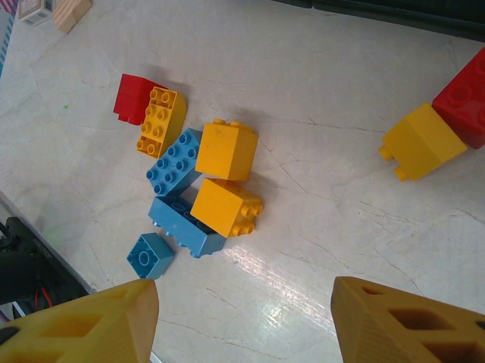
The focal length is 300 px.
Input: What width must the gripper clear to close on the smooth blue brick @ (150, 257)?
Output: I'd put it at 3.7 cm.
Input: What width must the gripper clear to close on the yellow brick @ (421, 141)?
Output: I'd put it at 3.1 cm.
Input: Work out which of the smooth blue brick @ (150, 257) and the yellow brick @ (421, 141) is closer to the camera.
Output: The closer one is the yellow brick.
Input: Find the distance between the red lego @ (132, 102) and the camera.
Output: That's 27.3 cm.
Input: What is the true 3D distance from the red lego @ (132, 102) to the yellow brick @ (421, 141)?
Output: That's roughly 23.3 cm.
